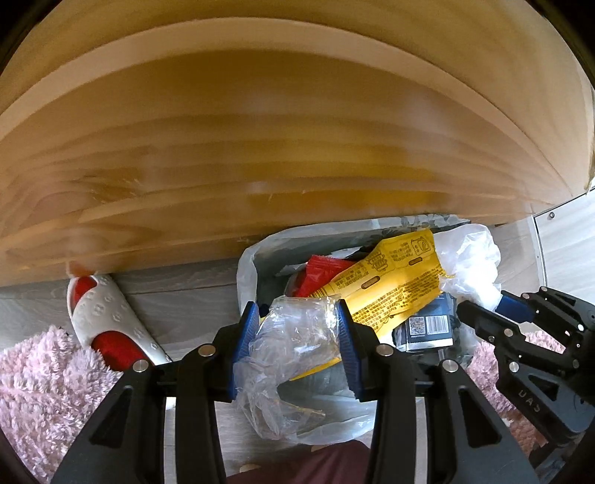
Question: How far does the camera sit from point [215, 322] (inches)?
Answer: ~13.0 inches

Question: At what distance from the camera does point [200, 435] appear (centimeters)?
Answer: ~4.0 centimeters

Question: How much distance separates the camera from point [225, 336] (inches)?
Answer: ~3.4 inches

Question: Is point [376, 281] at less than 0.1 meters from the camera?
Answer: no

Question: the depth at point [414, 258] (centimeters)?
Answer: ~21.4 centimeters

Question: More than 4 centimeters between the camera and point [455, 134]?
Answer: yes

